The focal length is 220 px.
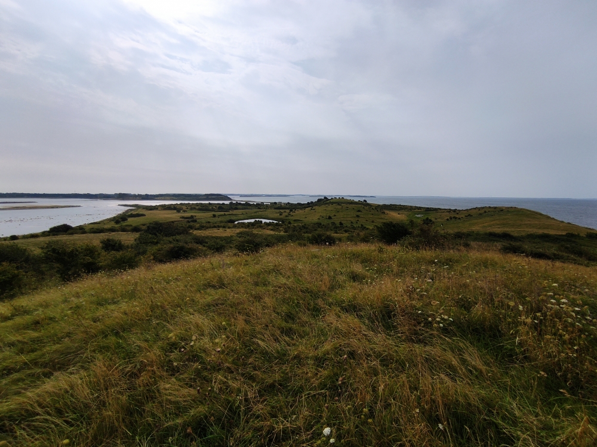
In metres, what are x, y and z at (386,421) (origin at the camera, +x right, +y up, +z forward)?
(0.76, -1.72, 1.95)

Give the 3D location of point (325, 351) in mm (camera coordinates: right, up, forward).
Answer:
(335, -1621, 2834)

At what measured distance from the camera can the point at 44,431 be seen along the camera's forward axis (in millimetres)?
2113

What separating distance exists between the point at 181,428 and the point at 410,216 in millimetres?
23953

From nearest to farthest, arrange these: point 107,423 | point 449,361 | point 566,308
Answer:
point 107,423 < point 449,361 < point 566,308

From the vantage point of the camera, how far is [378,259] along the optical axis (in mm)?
7227

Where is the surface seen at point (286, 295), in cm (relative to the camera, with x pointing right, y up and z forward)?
(-24, -141, 436)

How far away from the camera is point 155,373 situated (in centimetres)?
267

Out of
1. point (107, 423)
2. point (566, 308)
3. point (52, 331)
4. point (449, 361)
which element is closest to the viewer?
point (107, 423)

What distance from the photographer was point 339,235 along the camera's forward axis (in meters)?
34.1

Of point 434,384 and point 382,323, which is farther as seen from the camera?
point 382,323

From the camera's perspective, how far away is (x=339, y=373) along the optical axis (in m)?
2.54

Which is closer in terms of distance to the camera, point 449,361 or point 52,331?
point 449,361

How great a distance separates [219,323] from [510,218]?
66.8m

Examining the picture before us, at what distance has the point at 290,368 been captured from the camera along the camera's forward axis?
2664mm

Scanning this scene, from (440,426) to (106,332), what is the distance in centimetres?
473

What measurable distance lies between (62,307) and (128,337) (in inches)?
121

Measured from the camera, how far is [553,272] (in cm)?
559

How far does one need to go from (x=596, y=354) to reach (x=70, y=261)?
2315 centimetres

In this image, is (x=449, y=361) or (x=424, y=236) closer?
(x=449, y=361)

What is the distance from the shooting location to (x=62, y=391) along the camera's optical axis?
241cm

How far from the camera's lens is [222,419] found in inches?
83.6

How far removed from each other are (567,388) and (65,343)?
20.9ft
